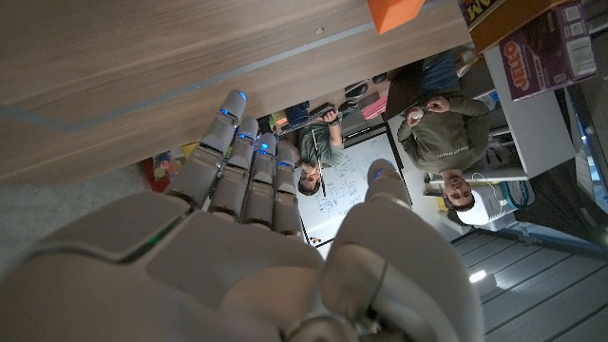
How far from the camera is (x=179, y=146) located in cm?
56.4

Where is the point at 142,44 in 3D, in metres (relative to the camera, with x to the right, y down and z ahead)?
(-0.173, -0.134, 0.232)

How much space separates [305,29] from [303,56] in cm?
6.7

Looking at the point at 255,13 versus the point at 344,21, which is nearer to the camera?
the point at 255,13

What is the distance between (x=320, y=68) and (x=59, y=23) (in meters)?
0.40

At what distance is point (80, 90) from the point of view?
0.26 metres

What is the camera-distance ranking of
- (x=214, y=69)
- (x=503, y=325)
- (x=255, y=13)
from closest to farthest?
(x=255, y=13)
(x=214, y=69)
(x=503, y=325)

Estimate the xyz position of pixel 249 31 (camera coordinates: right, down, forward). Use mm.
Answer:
(-67, -178, 280)

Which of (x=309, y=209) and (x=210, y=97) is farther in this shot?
(x=309, y=209)

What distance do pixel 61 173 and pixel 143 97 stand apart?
303 mm

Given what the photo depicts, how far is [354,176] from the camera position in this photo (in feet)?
6.92

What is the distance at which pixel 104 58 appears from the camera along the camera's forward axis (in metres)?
0.23

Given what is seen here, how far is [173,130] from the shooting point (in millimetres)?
460

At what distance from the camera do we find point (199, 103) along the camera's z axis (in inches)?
15.58

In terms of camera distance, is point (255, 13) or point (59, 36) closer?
point (59, 36)

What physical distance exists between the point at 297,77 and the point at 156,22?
0.29m

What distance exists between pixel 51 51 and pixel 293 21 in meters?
0.26

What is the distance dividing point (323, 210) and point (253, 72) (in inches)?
80.57

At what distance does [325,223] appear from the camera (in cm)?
238.1

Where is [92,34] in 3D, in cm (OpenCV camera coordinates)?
(-19.9, -12.5, 20.2)

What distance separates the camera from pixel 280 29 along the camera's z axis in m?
0.30

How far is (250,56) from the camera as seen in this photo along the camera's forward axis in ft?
1.08

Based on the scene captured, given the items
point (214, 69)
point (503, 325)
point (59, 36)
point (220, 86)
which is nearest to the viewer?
point (59, 36)
